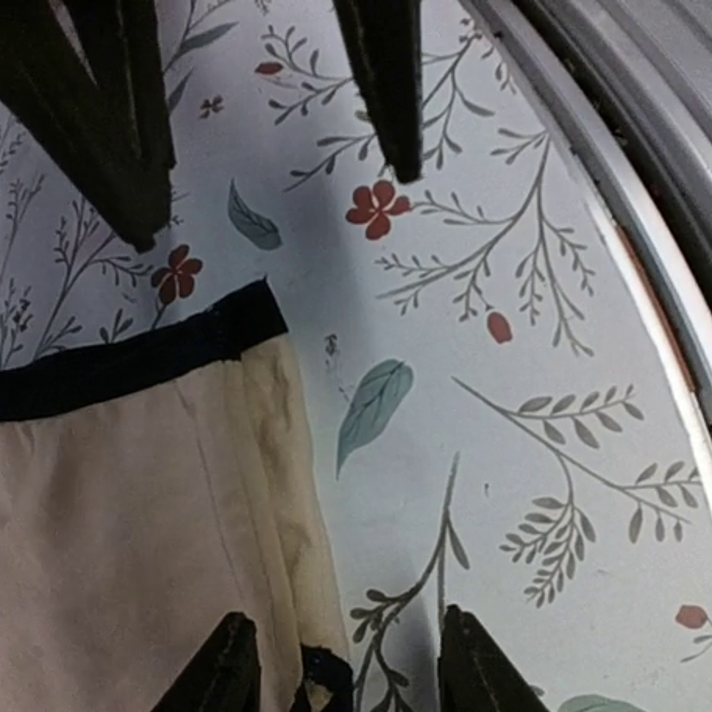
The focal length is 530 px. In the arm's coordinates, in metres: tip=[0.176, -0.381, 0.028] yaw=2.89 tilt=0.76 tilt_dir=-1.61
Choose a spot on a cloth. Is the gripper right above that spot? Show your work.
Cloth: at (114, 498)
Going straight down, the gripper lands at: (371, 616)
Gap right in the image ≈ -0.069 m
Gap up in the image ≈ 0.027 m
Image right, in the arm's axes = (cos(yaw), sin(yaw)) = (cos(2.89), sin(2.89)) = (-0.969, 0.249)
Image up, in the arm's axes = (-sin(yaw), cos(yaw)) = (-0.249, -0.969)
Move = gap right · image right + gap up · image up = -0.069 · (-0.969, 0.249) + 0.027 · (-0.249, -0.969) = (0.060, -0.043) m
Goal = tip + move = (0.176, -0.381) + (0.060, -0.043) = (0.236, -0.424) m
Distance to move = √(0.060² + (-0.043)²) = 0.074 m
Lined up (within 0.02 m)? 0.074 ≥ 0.02, so no
